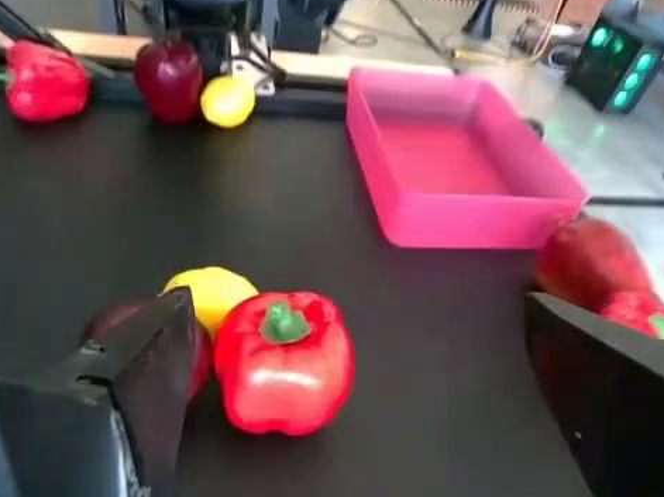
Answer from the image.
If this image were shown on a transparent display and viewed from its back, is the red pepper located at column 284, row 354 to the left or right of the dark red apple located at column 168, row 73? left
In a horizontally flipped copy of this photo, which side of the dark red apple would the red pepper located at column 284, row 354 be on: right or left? left
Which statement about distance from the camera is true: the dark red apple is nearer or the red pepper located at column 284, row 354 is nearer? the red pepper is nearer
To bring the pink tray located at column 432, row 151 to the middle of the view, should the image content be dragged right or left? left
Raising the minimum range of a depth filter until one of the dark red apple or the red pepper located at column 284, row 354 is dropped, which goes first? the red pepper
